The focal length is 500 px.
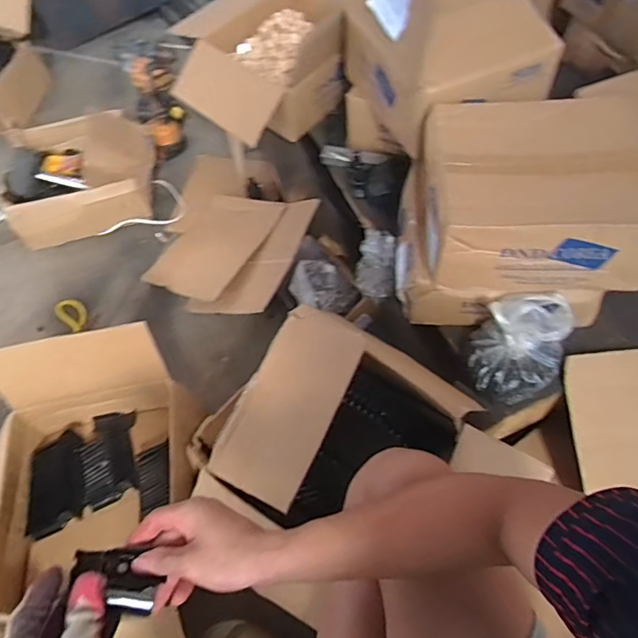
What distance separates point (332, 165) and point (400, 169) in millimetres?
184

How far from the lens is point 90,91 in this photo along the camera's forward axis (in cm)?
169.6

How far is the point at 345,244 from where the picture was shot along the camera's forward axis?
123.8cm

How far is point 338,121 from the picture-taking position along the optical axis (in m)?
1.121

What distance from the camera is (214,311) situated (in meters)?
1.085

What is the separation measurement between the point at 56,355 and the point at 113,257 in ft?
1.606

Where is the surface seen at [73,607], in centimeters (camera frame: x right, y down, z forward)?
(-19.3, 22.8, 39.6)

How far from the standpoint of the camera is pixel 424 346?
1099 mm

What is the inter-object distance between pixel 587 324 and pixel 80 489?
0.909 m

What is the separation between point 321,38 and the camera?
1.018 metres

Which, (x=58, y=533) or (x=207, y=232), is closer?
(x=58, y=533)

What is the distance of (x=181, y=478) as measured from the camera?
0.794m

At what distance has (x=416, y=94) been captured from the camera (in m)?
0.822

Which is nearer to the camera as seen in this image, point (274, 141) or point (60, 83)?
point (274, 141)

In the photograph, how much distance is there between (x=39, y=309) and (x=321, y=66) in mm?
838

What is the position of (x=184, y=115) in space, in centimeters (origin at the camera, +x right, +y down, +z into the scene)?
(-40.2, -60.6, 149.7)

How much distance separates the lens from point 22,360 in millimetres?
791

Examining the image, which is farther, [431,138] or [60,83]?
[60,83]

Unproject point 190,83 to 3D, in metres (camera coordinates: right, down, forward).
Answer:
(-0.297, -0.545, 1.163)

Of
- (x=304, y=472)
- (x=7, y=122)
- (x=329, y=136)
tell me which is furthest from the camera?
(x=7, y=122)

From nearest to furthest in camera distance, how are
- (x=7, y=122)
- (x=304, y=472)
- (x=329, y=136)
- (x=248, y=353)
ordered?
(x=304, y=472) < (x=248, y=353) < (x=329, y=136) < (x=7, y=122)

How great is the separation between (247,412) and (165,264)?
2.040ft

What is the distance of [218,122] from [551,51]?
2.276 ft
